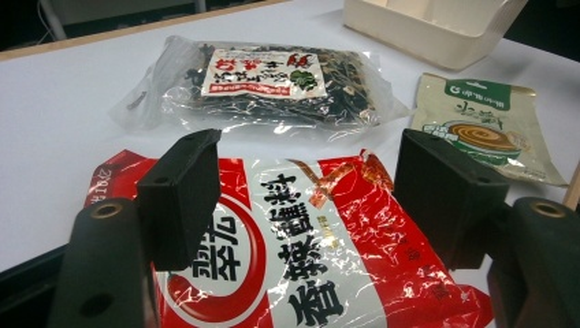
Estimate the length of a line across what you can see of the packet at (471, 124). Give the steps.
Actual size ≈ 13.2 cm
Opposite edges: (414, 115), (541, 136)
Size in pixels = sqrt((541 - 414)^2 + (136 - 115)^2) = 129 px
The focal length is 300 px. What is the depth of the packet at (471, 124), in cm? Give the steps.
Distance from the camera = focal length * actual size / size in pixels = 300 * 13.2 / 129 = 30.7 cm
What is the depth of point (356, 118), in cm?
27.7
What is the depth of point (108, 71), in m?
0.332
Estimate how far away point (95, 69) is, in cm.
33.5
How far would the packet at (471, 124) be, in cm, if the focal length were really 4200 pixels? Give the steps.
Distance from the camera = focal length * actual size / size in pixels = 4200 * 13.2 / 129 = 429.8 cm
